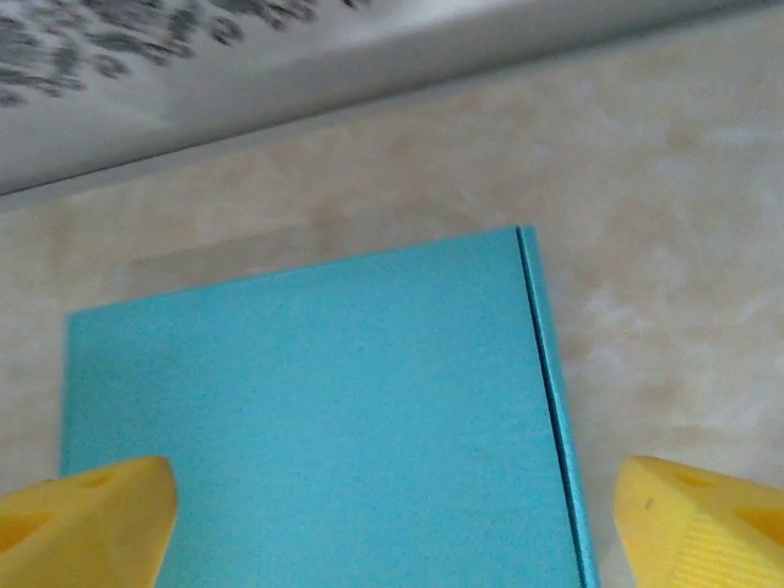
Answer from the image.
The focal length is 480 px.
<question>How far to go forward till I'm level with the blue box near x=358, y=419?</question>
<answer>65 mm along the approach axis.</answer>
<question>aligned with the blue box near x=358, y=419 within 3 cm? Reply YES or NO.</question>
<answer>NO</answer>
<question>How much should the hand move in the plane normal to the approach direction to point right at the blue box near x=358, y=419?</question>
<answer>The gripper should go 12 mm to the left and 38 mm down.</answer>
